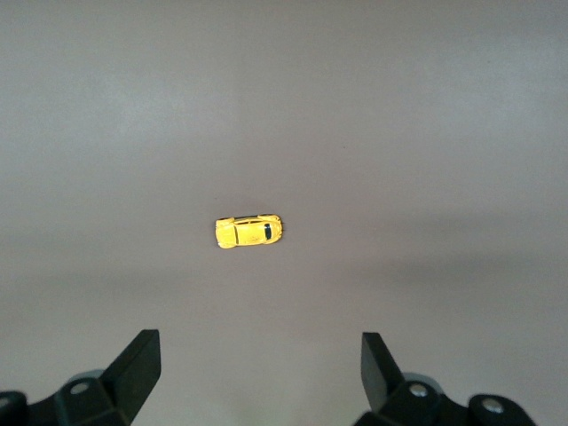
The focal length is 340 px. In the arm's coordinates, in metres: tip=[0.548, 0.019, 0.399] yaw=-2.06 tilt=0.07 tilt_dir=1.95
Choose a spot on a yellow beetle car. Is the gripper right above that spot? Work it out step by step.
Yellow beetle car: at (263, 228)
Where the gripper would land: (287, 210)
Gap right in the image ~ -0.037 m
Gap up in the image ~ -0.023 m
Image right, in the arm's axes = (cos(yaw), sin(yaw)) = (cos(-2.06), sin(-2.06)) = (-0.470, -0.883)
Image up, in the arm's axes = (-sin(yaw), cos(yaw)) = (0.883, -0.470)
Move = gap right * image right + gap up * image up = -0.037 * (-0.470, -0.883) + (-0.023) * (0.883, -0.470) = (-0.003, 0.043) m
Goal = tip + move = (0.548, 0.019) + (-0.003, 0.043) = (0.545, 0.062) m
Distance to move = sqrt((-0.003)**2 + 0.043**2) = 0.043 m
Lined up (within 0.02 m)? 0.043 >= 0.02, so no
